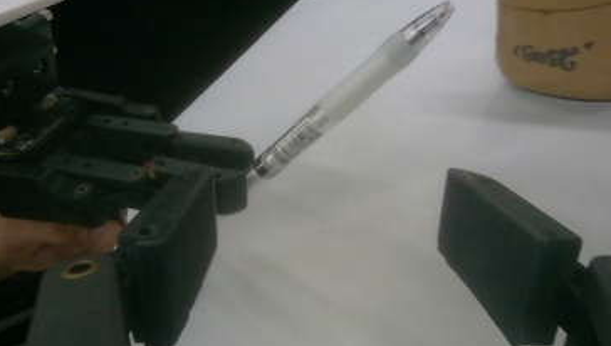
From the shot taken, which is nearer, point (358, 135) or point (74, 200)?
point (74, 200)

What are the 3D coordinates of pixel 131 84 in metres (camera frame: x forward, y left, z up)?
(1.111, 0.541, 0.275)

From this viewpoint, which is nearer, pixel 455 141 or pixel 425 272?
pixel 425 272

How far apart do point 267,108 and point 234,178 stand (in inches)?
9.70

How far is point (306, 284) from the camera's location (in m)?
0.213

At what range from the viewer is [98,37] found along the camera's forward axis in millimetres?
1033

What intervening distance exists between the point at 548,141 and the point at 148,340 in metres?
0.211

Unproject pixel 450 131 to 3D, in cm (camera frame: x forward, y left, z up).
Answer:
(23.7, -9.3, 2.7)

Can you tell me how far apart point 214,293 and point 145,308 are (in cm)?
18.9

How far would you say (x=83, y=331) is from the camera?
0.049 metres

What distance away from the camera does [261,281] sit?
231mm

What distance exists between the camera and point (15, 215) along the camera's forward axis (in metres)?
0.153

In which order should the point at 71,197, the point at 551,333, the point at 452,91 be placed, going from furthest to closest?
the point at 452,91, the point at 71,197, the point at 551,333

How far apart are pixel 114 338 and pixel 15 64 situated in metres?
0.165

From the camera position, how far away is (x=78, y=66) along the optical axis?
1027 millimetres

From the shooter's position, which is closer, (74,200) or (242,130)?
(74,200)

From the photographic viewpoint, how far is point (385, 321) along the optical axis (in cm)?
17.5

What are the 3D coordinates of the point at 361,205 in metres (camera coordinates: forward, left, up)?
(0.233, -0.035, -0.021)

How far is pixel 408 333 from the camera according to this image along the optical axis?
167mm

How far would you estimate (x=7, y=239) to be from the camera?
0.169 meters

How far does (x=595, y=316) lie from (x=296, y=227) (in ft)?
0.642

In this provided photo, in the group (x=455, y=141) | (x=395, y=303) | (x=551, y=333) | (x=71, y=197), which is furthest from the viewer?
(x=455, y=141)

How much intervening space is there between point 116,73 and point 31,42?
1.040 meters
